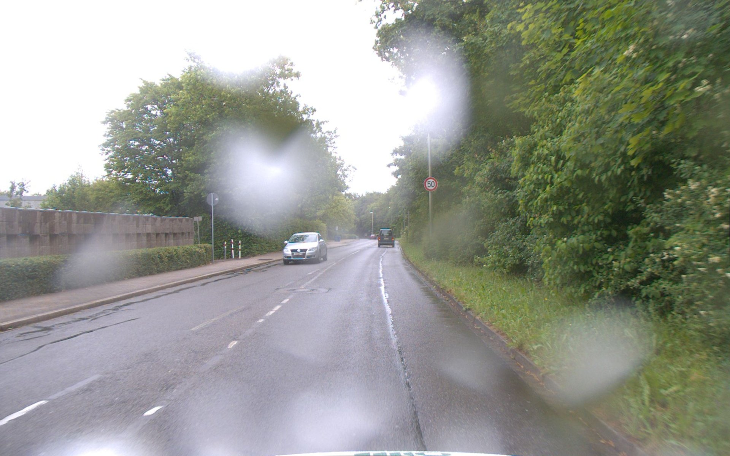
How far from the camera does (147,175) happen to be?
38.2 m

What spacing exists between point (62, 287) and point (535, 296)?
39.0 feet

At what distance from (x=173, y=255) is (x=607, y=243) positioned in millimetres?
18745

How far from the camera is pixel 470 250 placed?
1817cm

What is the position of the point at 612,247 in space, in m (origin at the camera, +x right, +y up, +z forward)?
(3.23, -0.30, 8.21)

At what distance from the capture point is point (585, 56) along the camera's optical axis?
7132mm

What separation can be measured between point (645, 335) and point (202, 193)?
32229mm

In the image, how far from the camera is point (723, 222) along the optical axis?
18.1ft

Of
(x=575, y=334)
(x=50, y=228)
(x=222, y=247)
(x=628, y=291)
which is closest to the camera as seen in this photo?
(x=575, y=334)

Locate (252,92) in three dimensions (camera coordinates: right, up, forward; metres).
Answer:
(-7.09, 7.51, 36.73)

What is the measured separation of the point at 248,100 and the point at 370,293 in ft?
75.9

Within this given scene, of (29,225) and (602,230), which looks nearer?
(602,230)

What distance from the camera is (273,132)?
42.7m

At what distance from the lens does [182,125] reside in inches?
1425

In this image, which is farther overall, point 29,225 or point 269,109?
point 269,109

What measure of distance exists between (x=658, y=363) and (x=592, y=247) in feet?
9.18

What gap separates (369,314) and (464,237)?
7.56 meters

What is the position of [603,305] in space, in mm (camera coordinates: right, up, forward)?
(3294, -1096, 8695)

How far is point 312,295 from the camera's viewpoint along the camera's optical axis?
47.1 ft

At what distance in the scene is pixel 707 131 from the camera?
6.01 metres

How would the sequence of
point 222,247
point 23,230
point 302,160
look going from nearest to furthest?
point 23,230 → point 222,247 → point 302,160

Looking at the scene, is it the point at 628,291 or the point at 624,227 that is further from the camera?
the point at 624,227

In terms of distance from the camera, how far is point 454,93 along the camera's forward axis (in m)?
16.7
